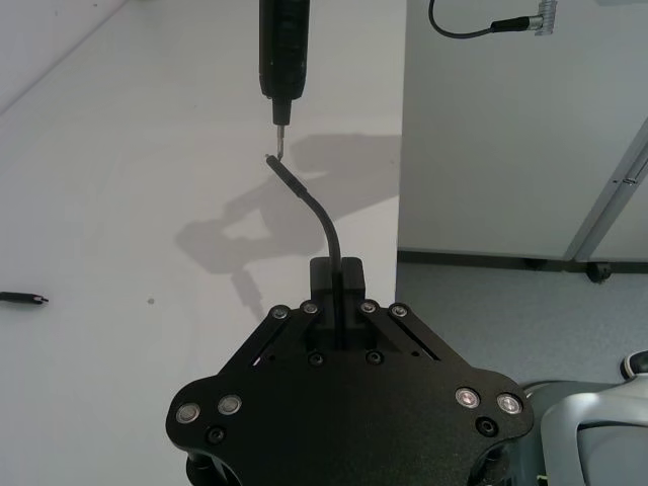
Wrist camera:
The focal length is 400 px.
(1) The spot at (304, 171) vs the spot at (628, 215): is the first one nearer the camera?
Solution: yes
(2) Next: the spot at (506, 287) or the spot at (606, 426), which is closer to the camera? Use a full sentence.
Solution: Weighing the spot at (506, 287) against the spot at (606, 426) for camera distance, the nearer is the spot at (606, 426).
(3) Tell me the depth offset from the spot at (167, 318) to the spot at (515, 77). Use a full sentence.
Solution: Behind the spot at (167, 318), at a greater camera distance, sits the spot at (515, 77), by 49.1 cm.
(4) Let me know whether the spot at (448, 201) is farther from the camera than 46 cm.
Solution: yes
